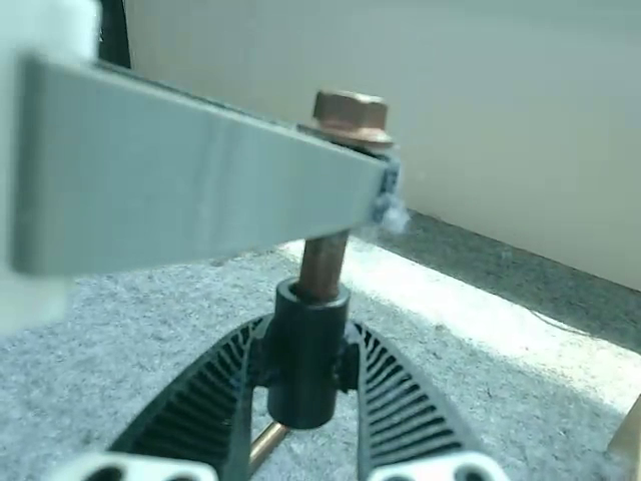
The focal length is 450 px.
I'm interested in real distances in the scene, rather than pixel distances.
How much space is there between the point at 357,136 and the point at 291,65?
48.8cm

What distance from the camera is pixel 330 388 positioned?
11.6 cm

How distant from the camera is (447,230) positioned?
483mm

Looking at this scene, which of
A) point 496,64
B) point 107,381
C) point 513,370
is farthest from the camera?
point 496,64

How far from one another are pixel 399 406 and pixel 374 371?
0.013 metres

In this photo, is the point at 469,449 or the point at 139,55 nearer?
the point at 469,449

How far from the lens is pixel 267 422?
0.841ft

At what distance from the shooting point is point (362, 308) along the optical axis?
0.354 m

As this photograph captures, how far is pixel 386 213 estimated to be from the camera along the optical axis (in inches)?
4.33

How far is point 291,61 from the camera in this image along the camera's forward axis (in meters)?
0.540

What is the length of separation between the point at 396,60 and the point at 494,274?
0.238 metres

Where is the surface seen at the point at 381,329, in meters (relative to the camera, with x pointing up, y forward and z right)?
(-0.065, 0.335, 0.036)

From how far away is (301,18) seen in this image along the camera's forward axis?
511 millimetres

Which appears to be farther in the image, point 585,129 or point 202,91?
point 202,91

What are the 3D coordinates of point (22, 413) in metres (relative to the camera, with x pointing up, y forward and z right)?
(-0.093, 0.243, -0.167)

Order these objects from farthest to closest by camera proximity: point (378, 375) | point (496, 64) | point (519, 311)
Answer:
point (496, 64), point (519, 311), point (378, 375)

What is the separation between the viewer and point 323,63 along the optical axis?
518 mm

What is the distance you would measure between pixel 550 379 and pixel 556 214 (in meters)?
0.188

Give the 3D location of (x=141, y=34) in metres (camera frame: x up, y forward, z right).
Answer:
(0.304, 0.667, -0.280)

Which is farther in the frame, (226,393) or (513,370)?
(513,370)

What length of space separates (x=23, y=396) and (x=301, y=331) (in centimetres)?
22.9

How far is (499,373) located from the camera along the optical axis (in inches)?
12.16

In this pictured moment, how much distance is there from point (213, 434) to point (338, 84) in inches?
19.08
